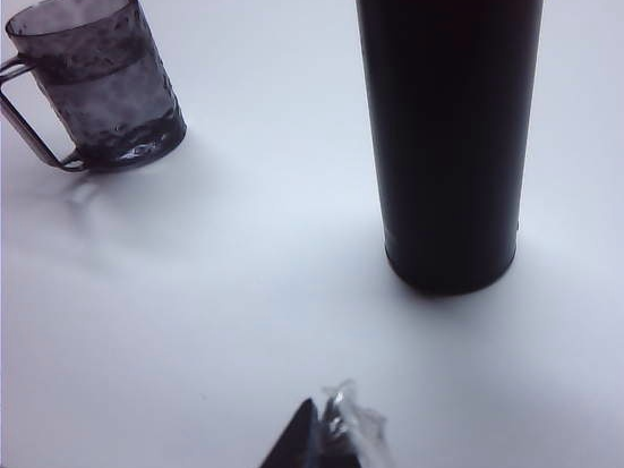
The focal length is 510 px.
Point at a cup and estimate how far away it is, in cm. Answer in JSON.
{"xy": [84, 41], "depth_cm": 29.5}
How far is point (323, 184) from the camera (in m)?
0.316
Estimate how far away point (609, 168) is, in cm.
29.7
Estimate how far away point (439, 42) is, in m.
0.163
